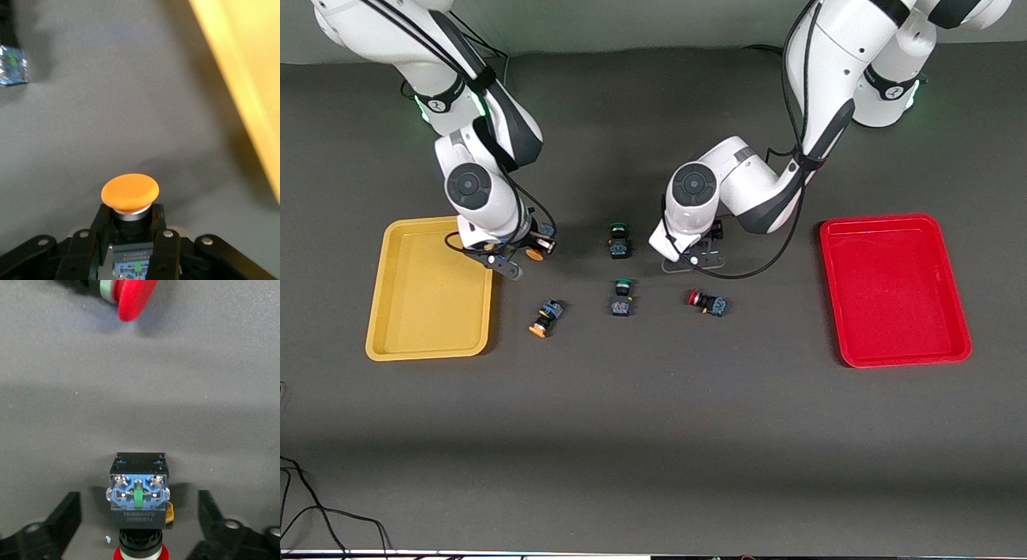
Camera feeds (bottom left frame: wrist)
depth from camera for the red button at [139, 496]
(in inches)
Roughly 4.8 inches.
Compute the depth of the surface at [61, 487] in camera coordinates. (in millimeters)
Roughly 164 millimeters.
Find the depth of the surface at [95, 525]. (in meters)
Roughly 0.172 meters.
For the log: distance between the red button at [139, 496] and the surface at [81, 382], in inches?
Roughly 3.0 inches.
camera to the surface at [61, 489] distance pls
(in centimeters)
Roughly 16.4 centimeters.
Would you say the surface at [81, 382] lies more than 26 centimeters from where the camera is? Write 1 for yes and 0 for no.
0
